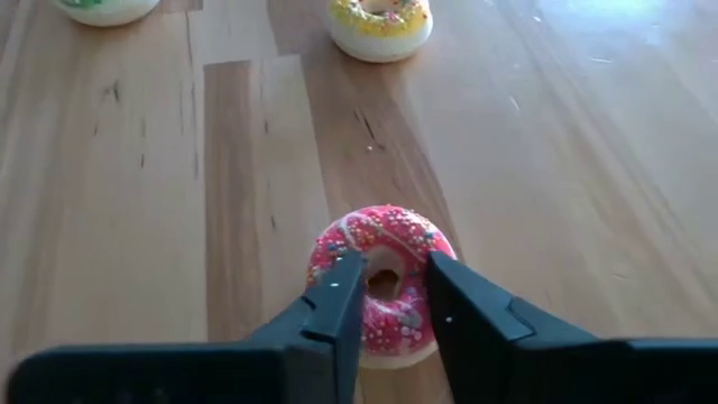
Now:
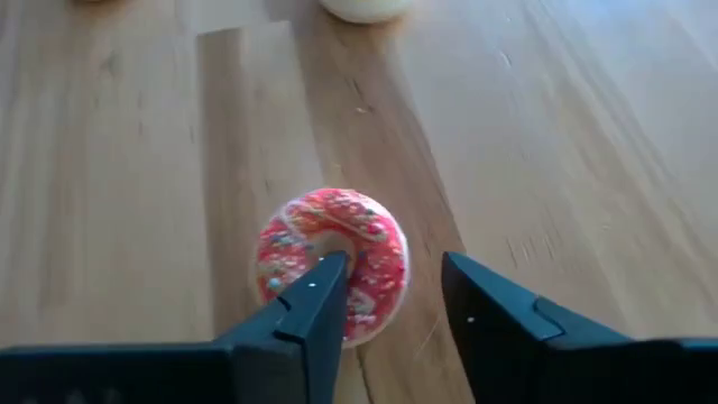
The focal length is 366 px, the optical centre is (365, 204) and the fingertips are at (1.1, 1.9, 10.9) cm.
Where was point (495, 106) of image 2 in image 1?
[505, 149]
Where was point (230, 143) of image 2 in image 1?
[232, 175]
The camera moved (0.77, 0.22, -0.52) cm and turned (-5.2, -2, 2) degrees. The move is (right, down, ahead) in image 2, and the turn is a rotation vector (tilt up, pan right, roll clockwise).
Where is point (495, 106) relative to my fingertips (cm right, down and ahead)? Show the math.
Match in image 1: (505, 149)
Lens distortion: small
Corrected for the turn = (505, 149) rotated by (5.2, 2, -2) degrees = (520, 108)
Disparity in x = 520 - 495 = 25 px
Pixels from centre = 520 - 365 = 155 px
Depth = (focal length × move right - pixels from centre × move ahead) / disparity = (366 × 0.77 - 155 × (-0.52)) / 25 = (281.82 - (-80.6)) / 25 = 362.42 / 25 = 14.5 cm
Right of the camera = (x - centre x) × depth / focal length = (495 - 365) × 14.5 / 366 = 5.2 cm
Down from the camera = (y - centre y) × depth / focal length = (106 - 204) × 14.5 / 366 = -3.9 cm
From the fingertips = (right, down, depth) - fingertips = (5.2, -3.9, 14.5) - (1.1, 1.9, 10.9) = (4.1, -5.8, 3.6) cm
Between the fingers? no
